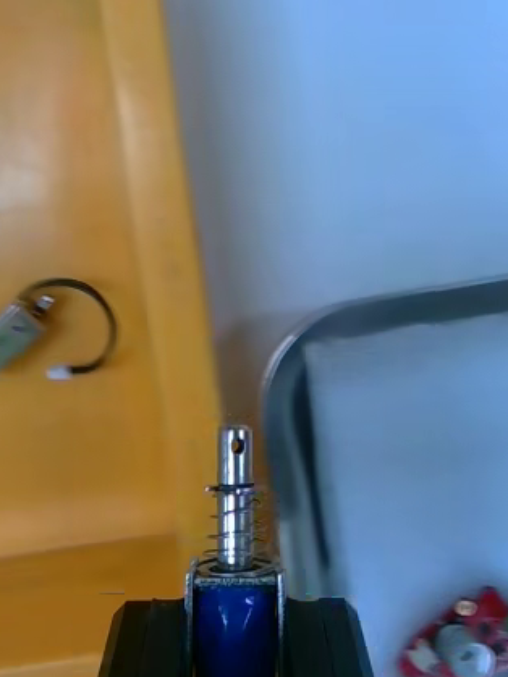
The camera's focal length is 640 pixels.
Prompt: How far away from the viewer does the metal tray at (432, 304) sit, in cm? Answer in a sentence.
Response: The camera is 22.2 cm from the metal tray at (432, 304).

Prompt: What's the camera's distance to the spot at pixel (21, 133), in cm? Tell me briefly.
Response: Estimated at 22.8 cm.

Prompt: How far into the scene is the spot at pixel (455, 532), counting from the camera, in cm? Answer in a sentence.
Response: It's about 26.4 cm away.

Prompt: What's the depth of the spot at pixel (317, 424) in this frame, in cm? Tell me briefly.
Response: Around 25.1 cm.

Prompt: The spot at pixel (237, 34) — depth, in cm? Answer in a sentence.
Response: The spot at pixel (237, 34) sits about 23.1 cm away.

